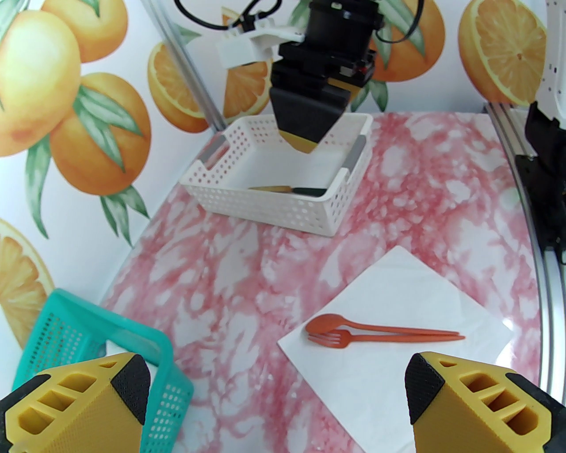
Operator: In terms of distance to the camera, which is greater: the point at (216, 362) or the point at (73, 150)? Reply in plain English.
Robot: The more distant is the point at (73, 150).
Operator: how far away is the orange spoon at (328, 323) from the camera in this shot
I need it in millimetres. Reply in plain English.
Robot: It's 311mm away.
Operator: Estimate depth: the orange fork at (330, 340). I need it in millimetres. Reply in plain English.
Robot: The orange fork at (330, 340) sits about 315mm away.
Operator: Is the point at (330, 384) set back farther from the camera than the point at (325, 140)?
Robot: No
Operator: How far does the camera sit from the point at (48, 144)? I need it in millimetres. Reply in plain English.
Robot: Approximately 408mm.
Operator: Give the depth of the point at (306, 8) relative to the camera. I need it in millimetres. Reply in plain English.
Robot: It's about 500mm away.
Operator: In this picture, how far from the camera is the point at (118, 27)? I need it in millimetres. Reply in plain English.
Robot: Approximately 487mm.
